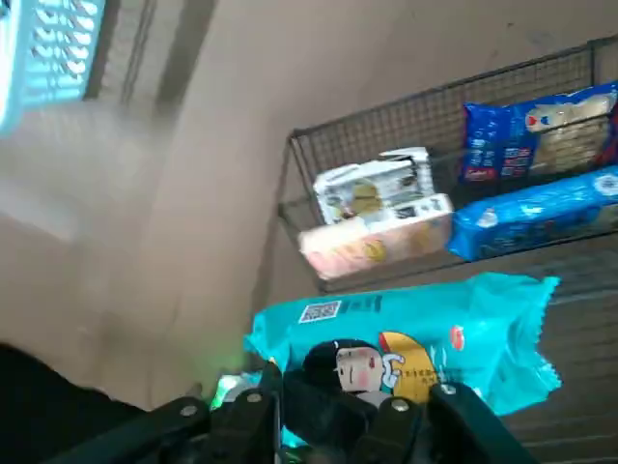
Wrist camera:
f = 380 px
The teal chip bag seen at x=409, y=338 lies at roughly 13.5cm from the camera.
The z-distance from the camera to the spot at x=311, y=286 is 64.8cm.
The real-world distance between the teal chip bag seen at x=409, y=338 and the spot at x=21, y=350 is approximately 95.0cm.
Judging by eye, the spot at x=382, y=206 is 51.3cm from the camera.
Relative to the camera, the spot at x=110, y=107 sits at a depth of 57.3cm.
The estimated depth of the spot at x=154, y=277 from the camera is 68.2cm.
In the real scene, the spot at x=311, y=286 and the spot at x=154, y=277 are separated by 29.0cm, point to point.
The spot at x=264, y=188 lies at roughly 59.3cm from the camera.
